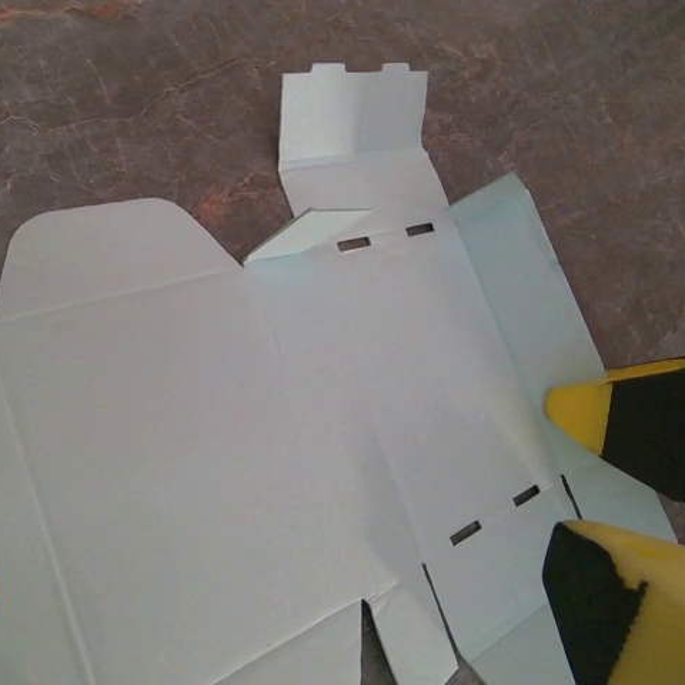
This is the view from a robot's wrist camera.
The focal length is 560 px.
[INFO] end effector tip to the sheet seen at (181, 428) distance: 4.9 inches
